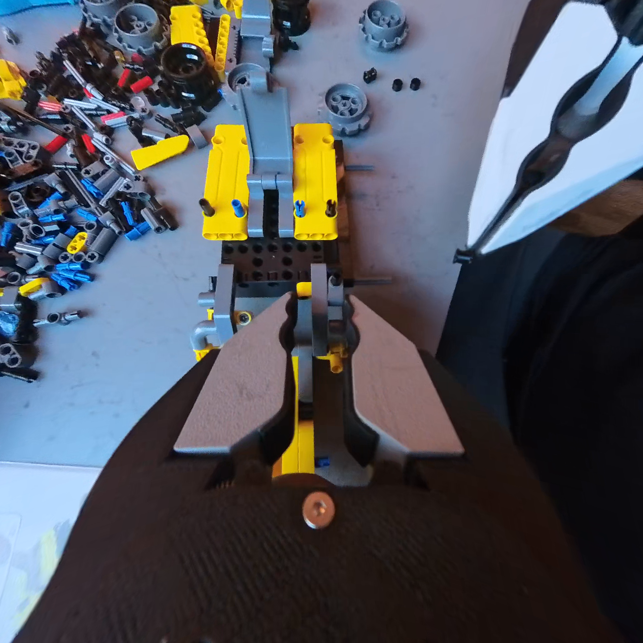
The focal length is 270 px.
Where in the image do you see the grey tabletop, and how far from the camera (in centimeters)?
[122,348], 16.1 centimeters

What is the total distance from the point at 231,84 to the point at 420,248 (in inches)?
6.95

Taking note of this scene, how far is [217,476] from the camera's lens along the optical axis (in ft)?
0.197

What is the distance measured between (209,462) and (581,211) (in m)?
1.345

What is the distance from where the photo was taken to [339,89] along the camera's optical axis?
193 mm

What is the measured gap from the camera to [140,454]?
0.204 ft

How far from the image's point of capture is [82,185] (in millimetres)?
177

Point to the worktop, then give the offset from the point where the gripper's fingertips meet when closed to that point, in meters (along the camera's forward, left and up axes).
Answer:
(104, 382), offset (0.004, 0.125, -0.051)

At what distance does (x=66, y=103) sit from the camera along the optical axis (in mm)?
190

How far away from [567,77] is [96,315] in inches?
10.32

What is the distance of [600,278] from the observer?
0.232 metres

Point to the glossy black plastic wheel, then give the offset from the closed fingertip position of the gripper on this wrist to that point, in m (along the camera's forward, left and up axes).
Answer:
[186, 66], offset (0.036, 0.094, 0.164)

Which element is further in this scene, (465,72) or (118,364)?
(465,72)

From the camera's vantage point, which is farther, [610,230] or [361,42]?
[610,230]

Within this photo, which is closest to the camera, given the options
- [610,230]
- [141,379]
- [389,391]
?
[389,391]

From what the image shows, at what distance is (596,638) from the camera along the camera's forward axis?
0.039 m

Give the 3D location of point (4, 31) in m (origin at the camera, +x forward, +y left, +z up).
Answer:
(0.199, 0.234, 0.214)

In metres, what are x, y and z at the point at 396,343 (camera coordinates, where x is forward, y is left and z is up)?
(0.097, -0.027, -0.008)

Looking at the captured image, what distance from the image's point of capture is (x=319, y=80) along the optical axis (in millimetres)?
209

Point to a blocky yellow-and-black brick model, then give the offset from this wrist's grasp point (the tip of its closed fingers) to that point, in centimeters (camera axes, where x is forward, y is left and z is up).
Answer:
[275,195], offset (0.0, 2.6, 5.6)

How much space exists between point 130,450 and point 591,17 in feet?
0.723
